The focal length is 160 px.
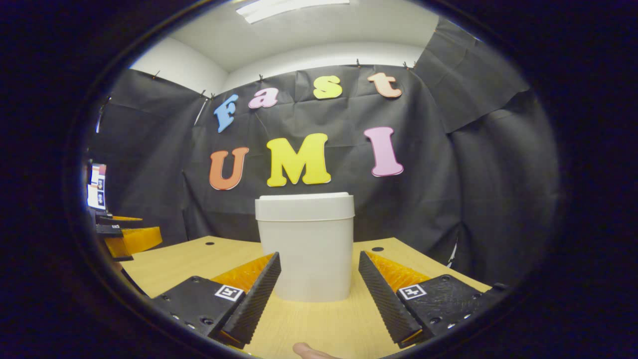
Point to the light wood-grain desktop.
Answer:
(319,324)

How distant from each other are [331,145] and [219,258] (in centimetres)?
84.6

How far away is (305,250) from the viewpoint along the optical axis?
0.925 feet

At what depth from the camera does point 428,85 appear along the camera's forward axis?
65.7 cm

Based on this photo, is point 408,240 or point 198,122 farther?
point 198,122

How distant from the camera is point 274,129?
2.903 feet

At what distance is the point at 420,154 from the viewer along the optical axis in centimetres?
72.1

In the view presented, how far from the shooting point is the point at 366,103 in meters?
0.813

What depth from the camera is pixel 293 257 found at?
0.928 ft

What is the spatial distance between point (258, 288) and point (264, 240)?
0.708 ft

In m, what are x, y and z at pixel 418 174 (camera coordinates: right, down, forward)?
(0.518, -0.063, 0.724)

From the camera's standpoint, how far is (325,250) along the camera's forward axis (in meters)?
0.283

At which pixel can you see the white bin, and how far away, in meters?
[305,247], 0.281 meters

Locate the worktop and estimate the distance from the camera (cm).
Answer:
(199, 259), 46.7 cm

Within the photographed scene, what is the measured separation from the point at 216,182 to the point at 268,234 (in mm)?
833

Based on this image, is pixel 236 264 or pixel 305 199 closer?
pixel 305 199

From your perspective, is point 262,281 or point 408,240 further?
point 408,240

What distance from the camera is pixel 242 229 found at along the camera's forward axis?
82.4cm

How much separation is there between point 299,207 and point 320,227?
0.186 feet

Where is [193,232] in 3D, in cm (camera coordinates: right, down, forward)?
(-92.2, 38.9, 82.4)
